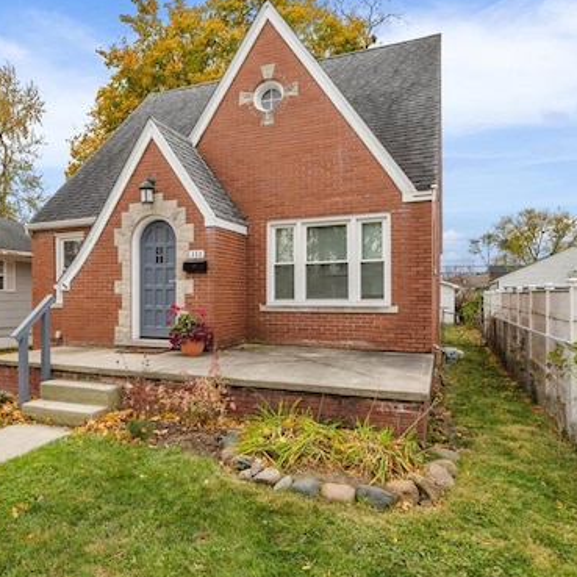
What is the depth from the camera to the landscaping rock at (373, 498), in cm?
400.4
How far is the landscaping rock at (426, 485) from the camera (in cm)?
421.3
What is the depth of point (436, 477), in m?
4.457
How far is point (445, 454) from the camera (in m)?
5.027
